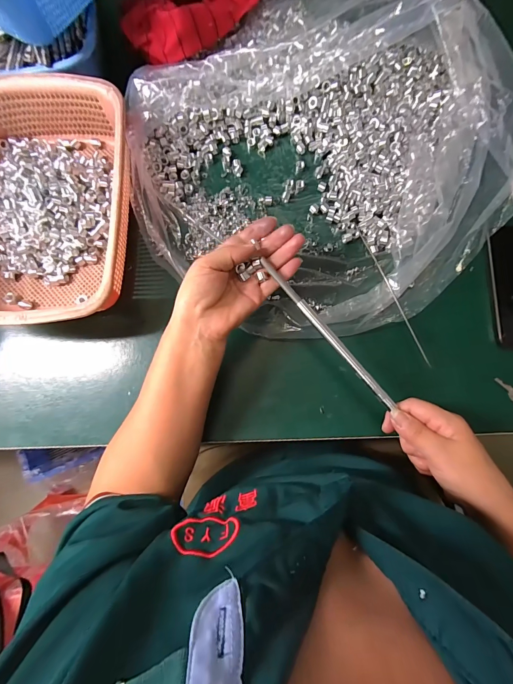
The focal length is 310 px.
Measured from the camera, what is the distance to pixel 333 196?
16.04 inches

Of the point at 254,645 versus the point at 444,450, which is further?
the point at 444,450

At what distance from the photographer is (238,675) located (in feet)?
0.45

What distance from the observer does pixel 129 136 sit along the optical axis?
0.39m

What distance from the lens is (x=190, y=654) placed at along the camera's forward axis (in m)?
0.14

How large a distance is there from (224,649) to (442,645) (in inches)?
4.24

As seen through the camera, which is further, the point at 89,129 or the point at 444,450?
the point at 89,129

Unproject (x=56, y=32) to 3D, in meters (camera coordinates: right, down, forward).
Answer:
(-0.227, -0.353, 0.351)

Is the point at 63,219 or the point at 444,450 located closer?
the point at 444,450

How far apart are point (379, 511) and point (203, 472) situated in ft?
1.00

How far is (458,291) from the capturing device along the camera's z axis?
0.39 m

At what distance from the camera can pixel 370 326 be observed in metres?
0.39

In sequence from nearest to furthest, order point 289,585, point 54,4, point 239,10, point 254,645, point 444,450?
point 254,645
point 289,585
point 444,450
point 54,4
point 239,10

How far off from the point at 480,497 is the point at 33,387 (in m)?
0.49

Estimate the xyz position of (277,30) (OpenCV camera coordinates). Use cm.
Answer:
(2.9, -41.2, 39.7)

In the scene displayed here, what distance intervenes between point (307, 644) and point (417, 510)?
0.13m

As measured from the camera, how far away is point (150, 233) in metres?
0.40

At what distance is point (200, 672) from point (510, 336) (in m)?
0.44

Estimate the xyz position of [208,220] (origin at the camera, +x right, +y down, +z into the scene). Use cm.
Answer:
(-6.2, -16.1, 40.6)

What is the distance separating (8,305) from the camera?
0.40 m

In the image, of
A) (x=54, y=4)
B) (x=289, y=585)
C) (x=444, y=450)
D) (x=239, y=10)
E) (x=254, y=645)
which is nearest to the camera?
(x=254, y=645)

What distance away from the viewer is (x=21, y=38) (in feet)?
1.17

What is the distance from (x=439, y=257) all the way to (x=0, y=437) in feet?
1.91
